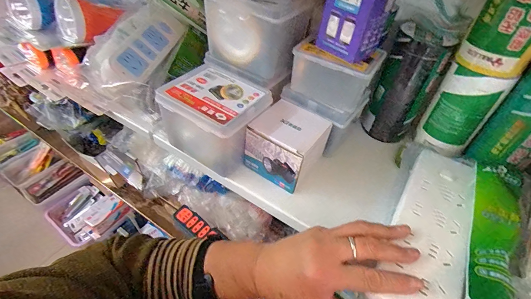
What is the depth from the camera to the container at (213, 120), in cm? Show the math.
Edges: (155, 91), (245, 137)
Physical span across the line of sight ~ 13.5 cm
Span in pixels = sqrt((245 - 155)**2 + (137 - 91)**2) = 101 px
Focal length ~ 280 px
Depth = focal length * physical span / span in pixels = 280 * 13.5 / 101 = 37.4 cm
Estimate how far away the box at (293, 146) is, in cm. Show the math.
Edges: (304, 109), (263, 177)
Physical span across the line of sight ~ 10.5 cm
Span in pixels = sqrt((304 - 263)**2 + (177 - 109)**2) = 79 px
Depth = focal length * physical span / span in pixels = 280 * 10.5 / 79 = 37.2 cm
